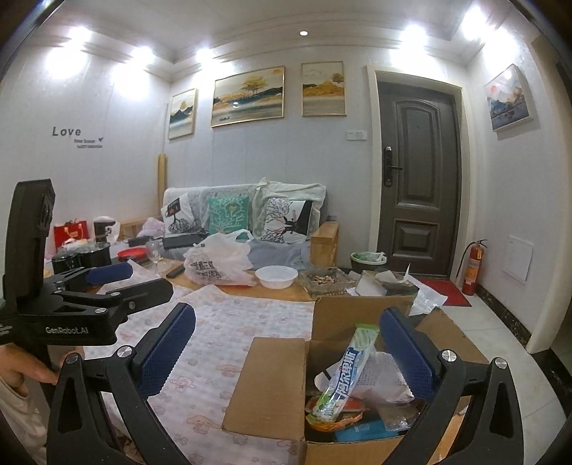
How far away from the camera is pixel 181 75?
1.945 m

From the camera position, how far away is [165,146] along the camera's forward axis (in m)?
2.210

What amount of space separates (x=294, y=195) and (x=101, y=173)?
73.46 inches

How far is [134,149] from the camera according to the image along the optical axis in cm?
179.7

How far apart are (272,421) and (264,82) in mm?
2372

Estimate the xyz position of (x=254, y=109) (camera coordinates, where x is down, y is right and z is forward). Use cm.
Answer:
(-130.5, -30.4, 184.3)

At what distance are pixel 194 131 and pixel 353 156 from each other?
1.701 metres

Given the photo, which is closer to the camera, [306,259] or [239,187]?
[306,259]

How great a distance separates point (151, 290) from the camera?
0.440 ft

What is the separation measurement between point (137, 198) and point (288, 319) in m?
2.276

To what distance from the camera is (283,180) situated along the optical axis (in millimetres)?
1927

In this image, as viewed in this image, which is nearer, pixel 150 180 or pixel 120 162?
pixel 120 162

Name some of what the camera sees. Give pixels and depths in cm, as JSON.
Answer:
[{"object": "snack packets", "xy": [341, 372], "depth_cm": 21.0}, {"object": "open cardboard box", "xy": [275, 386], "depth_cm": 19.5}]

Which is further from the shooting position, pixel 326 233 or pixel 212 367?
pixel 326 233

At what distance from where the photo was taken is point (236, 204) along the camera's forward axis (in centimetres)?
185.0

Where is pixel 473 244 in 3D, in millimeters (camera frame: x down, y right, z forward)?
(3, 1728, 1475)

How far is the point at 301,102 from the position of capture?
1.718 metres

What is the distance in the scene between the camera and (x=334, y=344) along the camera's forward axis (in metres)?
0.270
